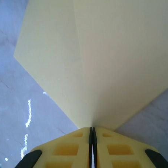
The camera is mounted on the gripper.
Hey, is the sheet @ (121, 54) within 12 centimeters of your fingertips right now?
yes

